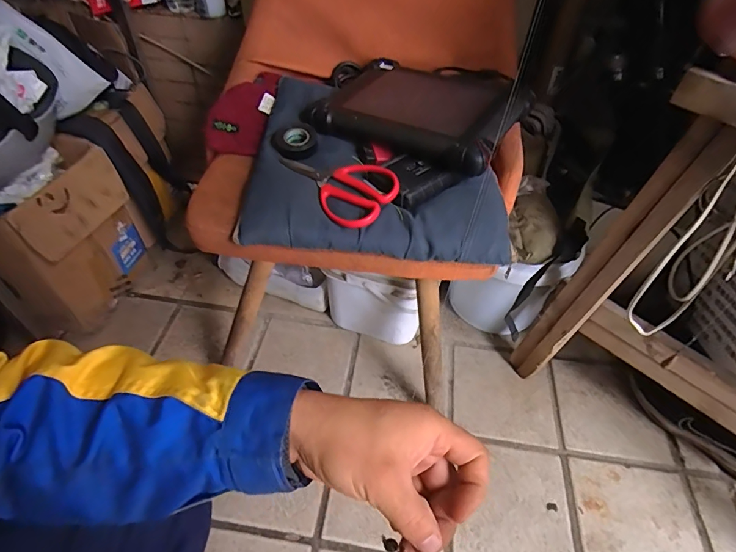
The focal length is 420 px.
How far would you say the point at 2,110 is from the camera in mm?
630

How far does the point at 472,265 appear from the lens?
1.829ft

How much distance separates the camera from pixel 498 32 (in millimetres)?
715

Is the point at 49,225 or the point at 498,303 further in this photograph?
the point at 498,303

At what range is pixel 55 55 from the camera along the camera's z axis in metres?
0.759

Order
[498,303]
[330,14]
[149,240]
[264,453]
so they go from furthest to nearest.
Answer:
[149,240]
[498,303]
[330,14]
[264,453]

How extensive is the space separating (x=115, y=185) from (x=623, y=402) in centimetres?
112.1

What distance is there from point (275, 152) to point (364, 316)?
0.392 meters

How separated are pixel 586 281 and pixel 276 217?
52.2 centimetres

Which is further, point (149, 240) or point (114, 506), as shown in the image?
point (149, 240)

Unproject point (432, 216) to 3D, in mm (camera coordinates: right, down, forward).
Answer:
(85, -79, 563)

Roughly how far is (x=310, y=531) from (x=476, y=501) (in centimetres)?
50.9

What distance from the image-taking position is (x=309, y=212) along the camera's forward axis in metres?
0.549

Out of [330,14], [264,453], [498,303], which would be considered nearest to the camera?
[264,453]

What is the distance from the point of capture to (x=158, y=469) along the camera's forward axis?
29.0cm

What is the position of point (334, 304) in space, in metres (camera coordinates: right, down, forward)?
(-0.072, 0.061, 0.914)

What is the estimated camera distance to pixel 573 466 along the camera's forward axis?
2.556 feet

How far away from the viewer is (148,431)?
283mm

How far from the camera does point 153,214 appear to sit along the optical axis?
38.47 inches

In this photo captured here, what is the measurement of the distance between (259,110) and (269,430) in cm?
57.2

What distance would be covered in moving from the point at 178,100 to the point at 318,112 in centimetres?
65.5

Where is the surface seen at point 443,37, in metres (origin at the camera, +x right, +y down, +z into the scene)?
(0.134, -0.421, 0.748)

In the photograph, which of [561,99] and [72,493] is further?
[561,99]
